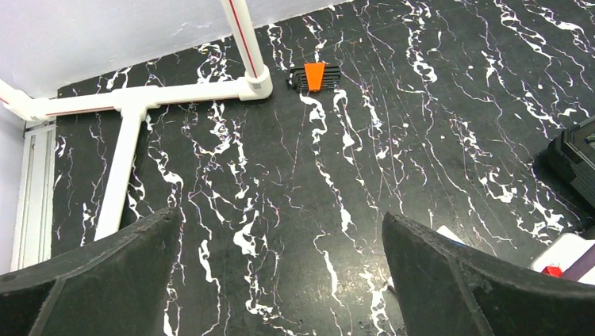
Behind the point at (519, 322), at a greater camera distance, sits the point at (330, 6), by 51.4 cm.
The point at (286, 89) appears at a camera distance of 51.2 cm.
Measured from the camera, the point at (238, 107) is 50.6 cm away.
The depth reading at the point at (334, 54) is 53.2 cm.
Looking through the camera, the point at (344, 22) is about 55.9 cm away.
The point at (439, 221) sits 40.6 cm from the camera.
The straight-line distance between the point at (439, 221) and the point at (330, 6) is 39.0 cm.
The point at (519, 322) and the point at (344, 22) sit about 56.2 cm from each other.
